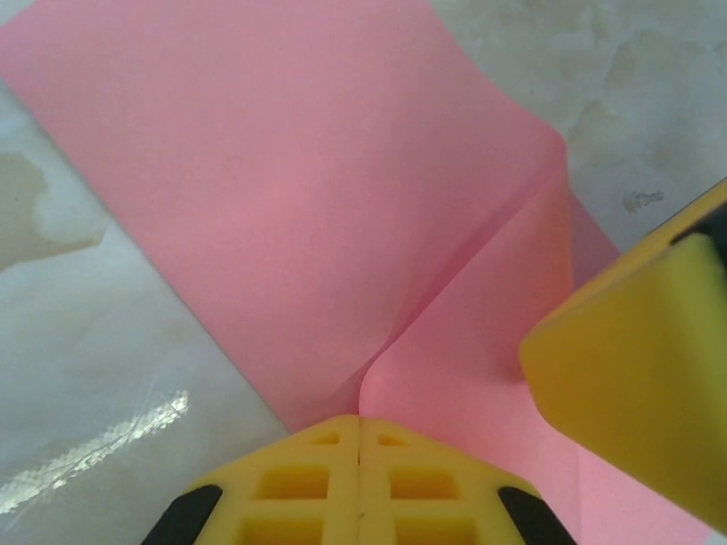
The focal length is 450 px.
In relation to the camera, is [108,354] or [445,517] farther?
[108,354]

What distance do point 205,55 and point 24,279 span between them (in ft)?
0.203

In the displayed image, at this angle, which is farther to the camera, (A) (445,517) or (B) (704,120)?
(B) (704,120)

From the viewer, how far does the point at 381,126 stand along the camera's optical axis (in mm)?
110

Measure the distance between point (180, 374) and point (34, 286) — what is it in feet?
0.108

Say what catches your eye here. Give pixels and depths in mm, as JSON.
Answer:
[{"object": "sheet", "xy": [319, 204], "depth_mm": 103}]

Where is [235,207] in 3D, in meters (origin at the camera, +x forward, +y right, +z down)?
(0.098, -0.026, -0.015)

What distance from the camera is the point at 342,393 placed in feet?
0.317

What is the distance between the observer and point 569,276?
11.5 cm

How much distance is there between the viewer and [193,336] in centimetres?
9.2

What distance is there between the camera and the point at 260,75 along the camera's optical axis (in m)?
0.104

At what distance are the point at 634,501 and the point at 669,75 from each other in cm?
12.3

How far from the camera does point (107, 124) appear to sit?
0.095 m

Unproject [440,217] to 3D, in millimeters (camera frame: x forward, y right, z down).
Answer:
(109, 20, -14)

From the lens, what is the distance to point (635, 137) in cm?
12.8

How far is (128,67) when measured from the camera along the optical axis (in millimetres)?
97

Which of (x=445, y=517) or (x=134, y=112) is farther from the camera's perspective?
(x=134, y=112)

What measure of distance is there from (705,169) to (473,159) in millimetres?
77
